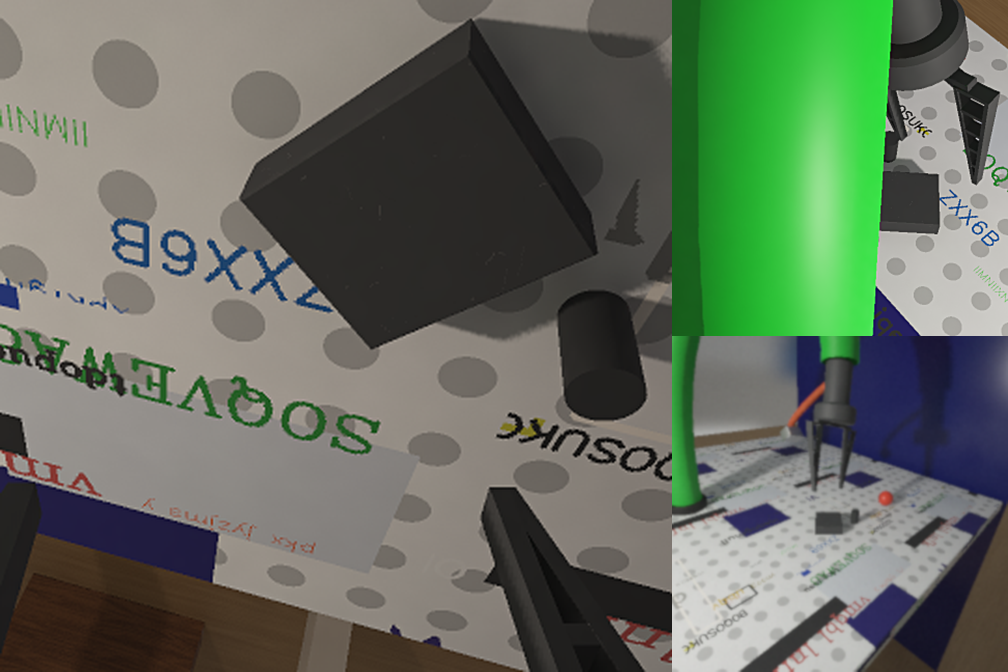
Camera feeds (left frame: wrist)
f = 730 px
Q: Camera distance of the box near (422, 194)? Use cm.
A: about 17.6 cm
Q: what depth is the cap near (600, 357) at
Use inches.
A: about 7.5 in
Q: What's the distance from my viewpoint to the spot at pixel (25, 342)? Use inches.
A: about 10.4 in
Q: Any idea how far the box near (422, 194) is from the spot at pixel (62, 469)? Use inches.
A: about 8.8 in
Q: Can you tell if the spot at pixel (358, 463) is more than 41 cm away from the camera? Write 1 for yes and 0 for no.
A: 0
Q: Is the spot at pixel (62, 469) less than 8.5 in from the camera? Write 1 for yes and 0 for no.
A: 0
